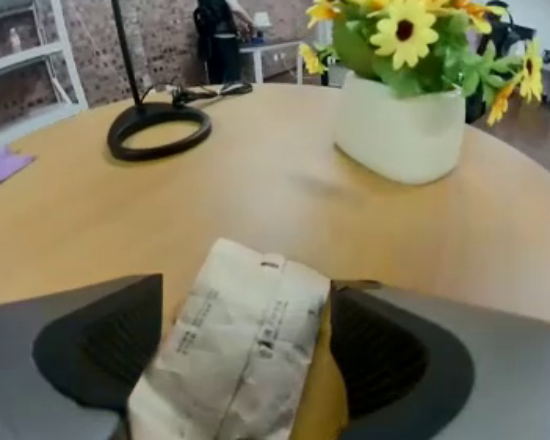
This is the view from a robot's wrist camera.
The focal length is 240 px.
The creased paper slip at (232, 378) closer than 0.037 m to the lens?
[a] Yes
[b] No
b
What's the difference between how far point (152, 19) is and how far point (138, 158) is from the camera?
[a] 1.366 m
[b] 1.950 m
a
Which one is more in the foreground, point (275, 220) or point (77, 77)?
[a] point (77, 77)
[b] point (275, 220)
b
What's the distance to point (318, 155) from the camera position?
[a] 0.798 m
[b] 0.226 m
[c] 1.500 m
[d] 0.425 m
b
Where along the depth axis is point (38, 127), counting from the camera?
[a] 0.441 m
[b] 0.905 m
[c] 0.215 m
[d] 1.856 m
b
